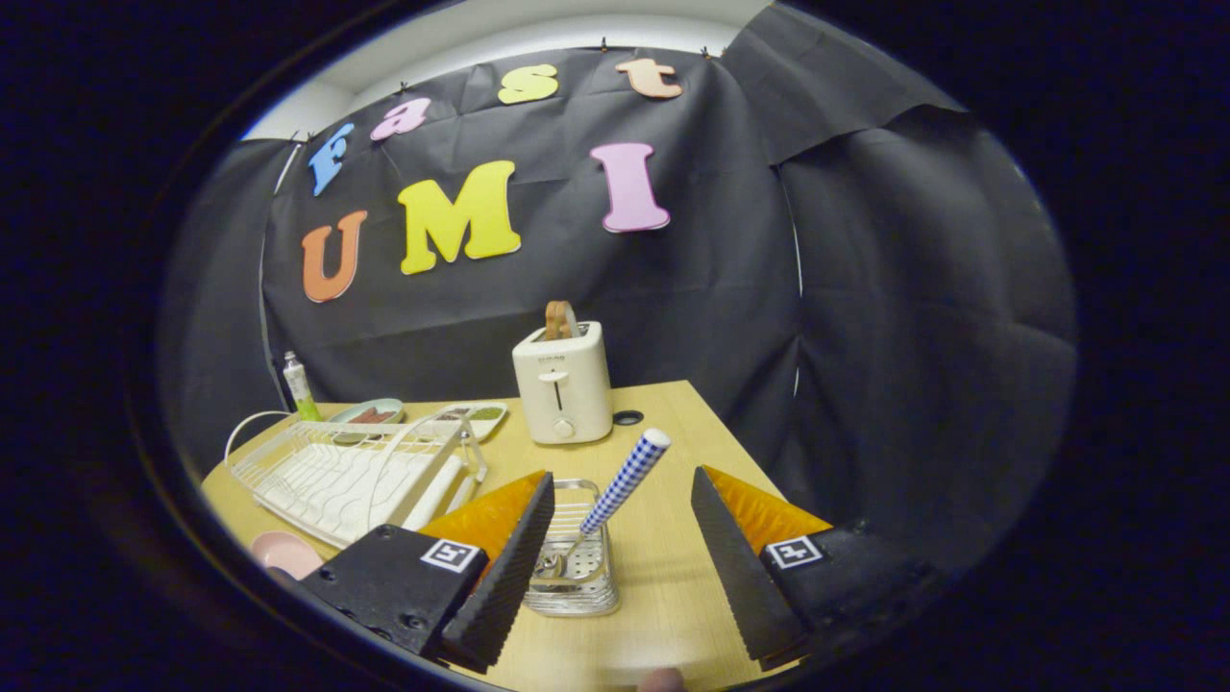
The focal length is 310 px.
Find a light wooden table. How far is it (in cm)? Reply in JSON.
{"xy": [673, 577], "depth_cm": 16.8}
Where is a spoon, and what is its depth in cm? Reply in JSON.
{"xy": [615, 500], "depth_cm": 13.5}
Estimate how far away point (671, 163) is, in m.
0.638
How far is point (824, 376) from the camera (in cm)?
66.0
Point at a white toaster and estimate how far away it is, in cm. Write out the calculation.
Location: (562, 383)
Endpoints: (520, 391), (608, 377)
Span in pixels = sqrt((608 - 520)^2 + (391 - 377)^2) = 89 px
Physical span ≈ 12.3 cm
Distance = focal length * physical span / span in pixels = 310 * 12.3 / 89 = 42.8 cm
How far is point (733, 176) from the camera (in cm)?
64.5
